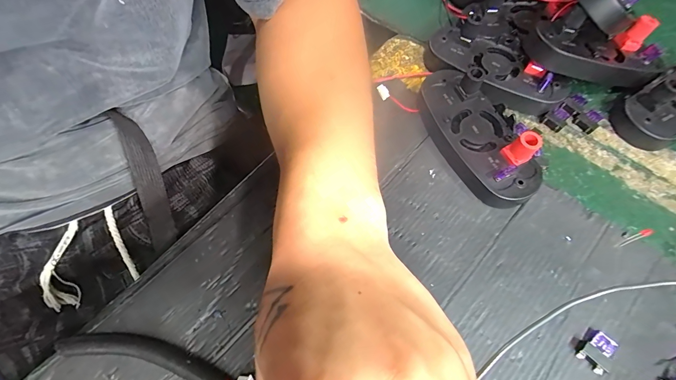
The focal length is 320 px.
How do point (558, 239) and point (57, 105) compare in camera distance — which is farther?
point (57, 105)

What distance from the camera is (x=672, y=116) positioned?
244 millimetres

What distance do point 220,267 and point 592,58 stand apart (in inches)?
12.24

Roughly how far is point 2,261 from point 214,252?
0.959ft

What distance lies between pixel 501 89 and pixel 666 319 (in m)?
0.181

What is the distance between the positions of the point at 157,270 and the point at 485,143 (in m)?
0.244

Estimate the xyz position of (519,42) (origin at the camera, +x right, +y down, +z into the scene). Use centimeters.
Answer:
(14.8, -12.1, 25.8)

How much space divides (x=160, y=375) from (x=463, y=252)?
201mm

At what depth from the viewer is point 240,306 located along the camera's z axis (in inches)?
7.79

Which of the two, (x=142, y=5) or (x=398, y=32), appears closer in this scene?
(x=142, y=5)

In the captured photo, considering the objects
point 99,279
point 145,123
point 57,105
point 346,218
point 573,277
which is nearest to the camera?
point 346,218

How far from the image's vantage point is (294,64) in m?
0.213

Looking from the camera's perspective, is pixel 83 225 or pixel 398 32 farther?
pixel 83 225

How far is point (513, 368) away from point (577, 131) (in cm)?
18.5

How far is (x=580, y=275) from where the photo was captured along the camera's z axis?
0.201 meters

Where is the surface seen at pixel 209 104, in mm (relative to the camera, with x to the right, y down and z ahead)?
(-157, -104, 387)

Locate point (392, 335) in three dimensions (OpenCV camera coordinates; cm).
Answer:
(1.8, 4.6, 10.1)

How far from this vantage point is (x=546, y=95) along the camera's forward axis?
0.799 ft

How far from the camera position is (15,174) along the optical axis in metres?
0.278

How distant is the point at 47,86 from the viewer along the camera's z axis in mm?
257

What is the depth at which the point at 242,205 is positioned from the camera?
22.4 centimetres

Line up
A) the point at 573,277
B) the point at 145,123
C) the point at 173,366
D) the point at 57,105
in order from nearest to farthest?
the point at 173,366, the point at 573,277, the point at 57,105, the point at 145,123

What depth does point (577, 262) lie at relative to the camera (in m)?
0.204
